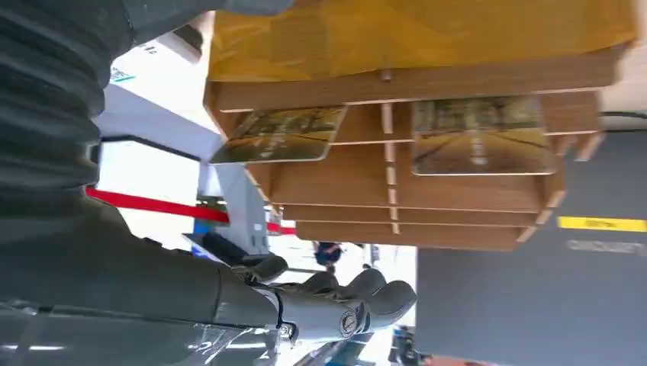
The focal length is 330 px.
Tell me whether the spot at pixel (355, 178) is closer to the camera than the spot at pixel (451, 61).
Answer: No
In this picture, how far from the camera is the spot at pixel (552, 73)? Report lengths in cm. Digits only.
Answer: 12.7
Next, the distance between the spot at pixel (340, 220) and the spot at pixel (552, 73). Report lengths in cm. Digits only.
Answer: 19.7
